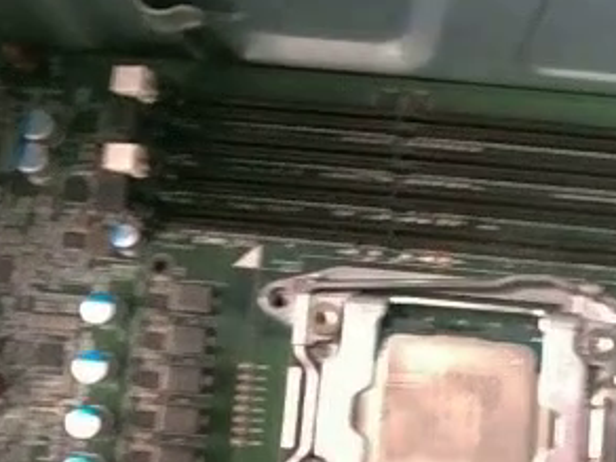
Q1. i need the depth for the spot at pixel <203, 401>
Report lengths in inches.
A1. 8.4 inches from the camera.

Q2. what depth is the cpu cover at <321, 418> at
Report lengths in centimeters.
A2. Looks like 20.6 centimeters.

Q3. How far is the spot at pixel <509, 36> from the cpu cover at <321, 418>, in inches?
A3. I get 4.1 inches.

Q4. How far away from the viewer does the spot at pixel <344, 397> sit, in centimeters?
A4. About 20.6 centimeters.

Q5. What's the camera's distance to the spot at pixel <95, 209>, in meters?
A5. Roughly 0.227 meters from the viewpoint.

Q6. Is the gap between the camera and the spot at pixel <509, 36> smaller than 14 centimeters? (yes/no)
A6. no

